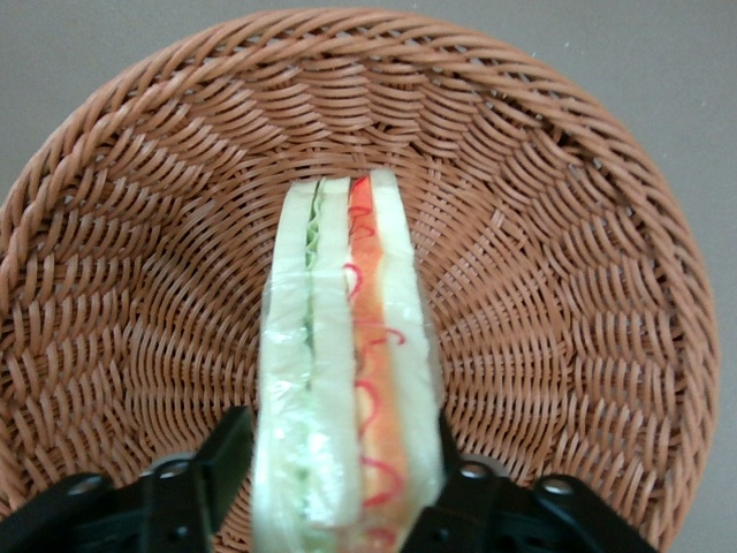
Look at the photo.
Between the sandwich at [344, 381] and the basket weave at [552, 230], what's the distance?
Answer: About 12.2cm.
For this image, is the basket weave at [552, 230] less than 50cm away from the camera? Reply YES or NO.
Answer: YES
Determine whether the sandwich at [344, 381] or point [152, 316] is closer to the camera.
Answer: Should be the sandwich at [344, 381].
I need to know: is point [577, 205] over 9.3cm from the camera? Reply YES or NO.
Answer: YES
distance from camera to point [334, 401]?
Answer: Somewhere near 13.4cm.
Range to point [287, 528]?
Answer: That's 12.3cm.
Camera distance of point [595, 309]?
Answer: Its depth is about 20.1cm.
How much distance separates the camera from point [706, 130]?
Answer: About 21.5cm from the camera.
